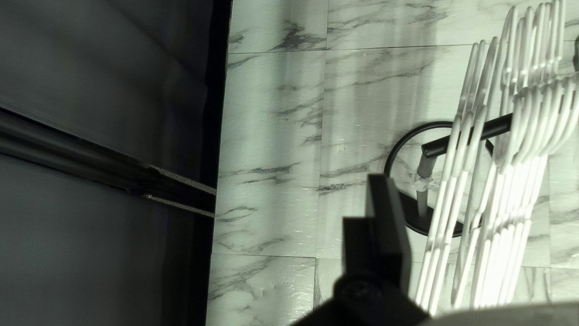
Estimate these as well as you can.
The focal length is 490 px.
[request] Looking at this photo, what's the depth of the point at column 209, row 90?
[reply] Somewhere near 95.9 centimetres.
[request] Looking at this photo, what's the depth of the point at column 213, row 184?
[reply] Somewhere near 82.1 centimetres.
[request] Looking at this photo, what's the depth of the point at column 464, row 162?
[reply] Somewhere near 35.2 centimetres.
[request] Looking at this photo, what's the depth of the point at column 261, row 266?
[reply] Somewhere near 70.6 centimetres.
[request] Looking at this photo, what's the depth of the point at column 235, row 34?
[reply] Somewhere near 81.0 centimetres.
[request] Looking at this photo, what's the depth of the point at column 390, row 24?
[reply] Somewhere near 74.3 centimetres.
